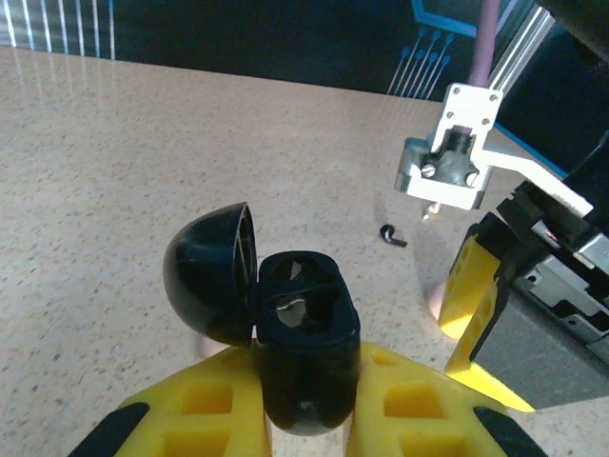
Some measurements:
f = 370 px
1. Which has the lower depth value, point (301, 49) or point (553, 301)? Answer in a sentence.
Point (553, 301) is closer to the camera.
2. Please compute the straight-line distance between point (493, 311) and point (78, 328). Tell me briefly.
About 9.3 in, straight-line.
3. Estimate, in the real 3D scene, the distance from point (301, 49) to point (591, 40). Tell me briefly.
Approximately 21.3 in.
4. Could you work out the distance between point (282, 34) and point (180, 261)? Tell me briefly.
About 24.0 in.
